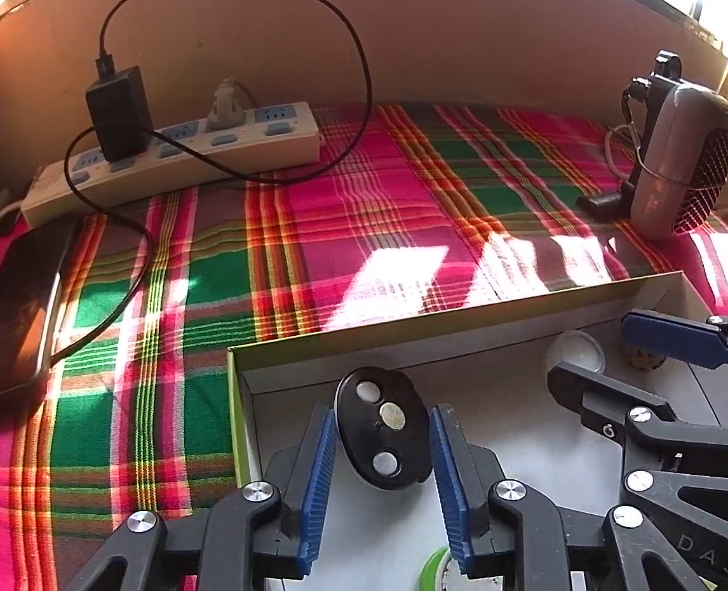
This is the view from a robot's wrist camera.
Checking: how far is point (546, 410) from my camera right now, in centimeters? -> Estimated at 15.5 centimeters.
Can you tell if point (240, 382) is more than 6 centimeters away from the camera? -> Yes.
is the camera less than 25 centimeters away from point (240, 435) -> Yes.
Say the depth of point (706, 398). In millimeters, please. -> Roughly 155 millimeters.
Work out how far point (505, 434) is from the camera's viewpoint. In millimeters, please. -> Depth: 148 millimeters.
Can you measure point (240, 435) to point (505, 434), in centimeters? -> About 10.4 centimeters, straight-line.
